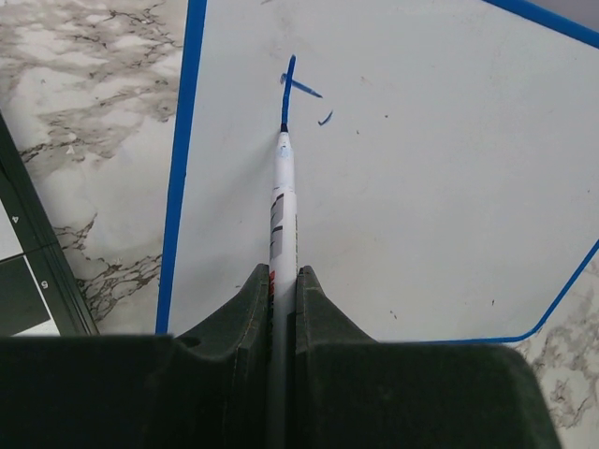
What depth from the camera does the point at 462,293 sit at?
24.8 cm

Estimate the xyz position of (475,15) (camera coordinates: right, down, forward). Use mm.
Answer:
(71, -87, 148)

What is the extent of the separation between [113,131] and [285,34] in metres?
0.161

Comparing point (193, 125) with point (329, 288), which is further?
point (329, 288)

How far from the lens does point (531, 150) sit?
19.7 centimetres

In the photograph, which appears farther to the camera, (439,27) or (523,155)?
(523,155)

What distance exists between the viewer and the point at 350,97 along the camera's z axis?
0.151m

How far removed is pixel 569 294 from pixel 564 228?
0.673ft

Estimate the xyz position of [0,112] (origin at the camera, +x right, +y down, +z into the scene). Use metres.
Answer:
(-0.163, -0.063, 0.197)

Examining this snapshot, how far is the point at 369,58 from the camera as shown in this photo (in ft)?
0.475

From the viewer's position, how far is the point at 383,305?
230mm

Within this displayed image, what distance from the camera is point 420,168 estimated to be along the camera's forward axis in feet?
0.596

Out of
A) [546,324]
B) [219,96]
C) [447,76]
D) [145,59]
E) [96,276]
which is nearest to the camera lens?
[219,96]

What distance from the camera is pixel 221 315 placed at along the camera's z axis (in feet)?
0.309

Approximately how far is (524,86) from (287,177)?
0.126 m

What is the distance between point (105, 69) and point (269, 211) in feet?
0.575

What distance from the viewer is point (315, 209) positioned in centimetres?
17.6

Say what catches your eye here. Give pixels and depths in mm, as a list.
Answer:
- whiteboard (420, 188): 188 mm
- white marker (282, 210): 135 mm
